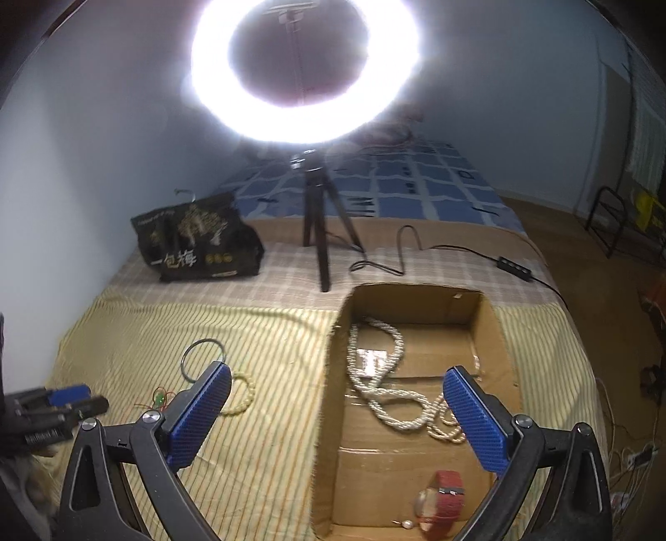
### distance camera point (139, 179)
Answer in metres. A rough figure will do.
0.51

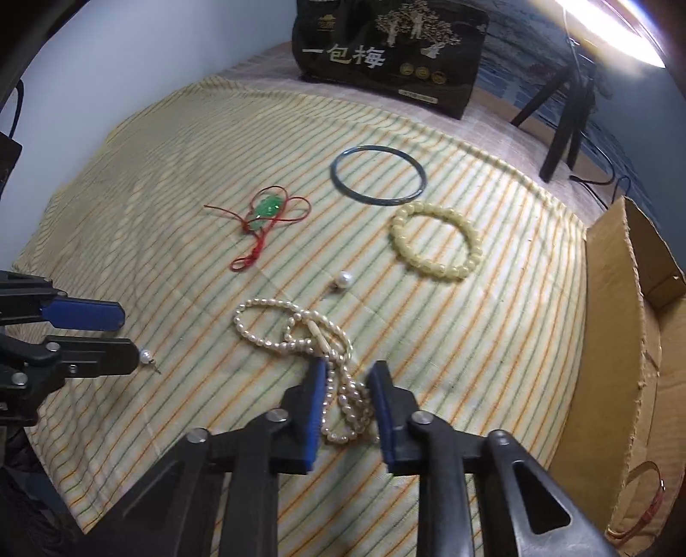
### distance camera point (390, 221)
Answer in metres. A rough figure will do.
0.16

